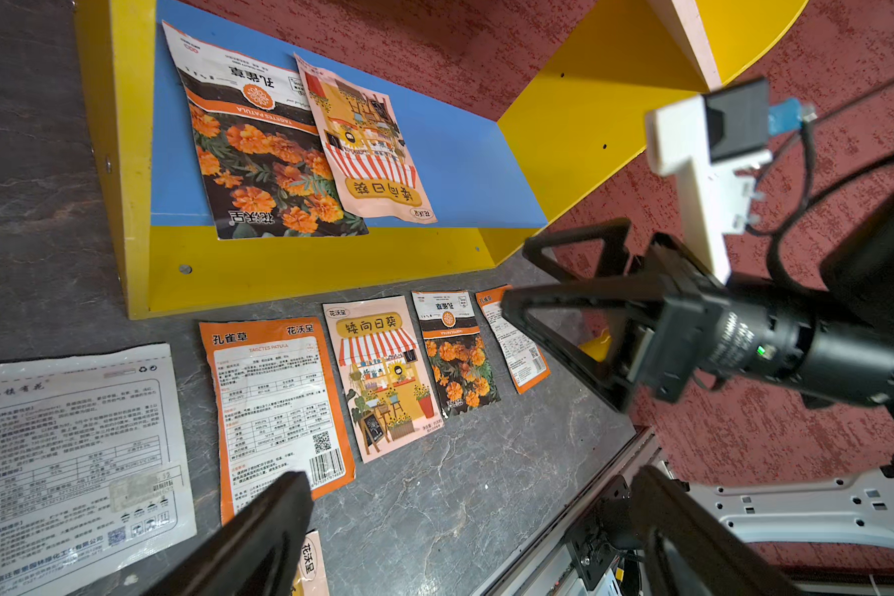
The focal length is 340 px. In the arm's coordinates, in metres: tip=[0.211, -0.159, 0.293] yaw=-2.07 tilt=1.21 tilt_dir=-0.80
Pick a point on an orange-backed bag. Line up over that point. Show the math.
Orange-backed bag: pixel (275, 389)
Going straight down, the gripper lands at: (253, 535)
Error right in the picture ≈ -0.019 m, ignoring height (the point only appears right of the landing spot because of the viewpoint)
Error up in the picture ≈ 0.110 m
Picture right, in the arm's axes = (cos(yaw), sin(yaw)) = (cos(-2.07), sin(-2.07)) = (-0.479, -0.878)
Picture up, in the arm's axes = (-sin(yaw), cos(yaw)) = (0.878, -0.479)
Move = error right × picture right + error up × picture up = -0.019 × (-0.479, -0.878) + 0.110 × (0.878, -0.479) = (0.106, -0.036) m
Target = tip + move = (0.211, -0.159) + (0.106, -0.036) = (0.317, -0.195) m
Distance to move = √(0.106² + (-0.036)²) = 0.112 m
Lined up to begin with (within 0.02 m)? 0.112 ≥ 0.02, so no
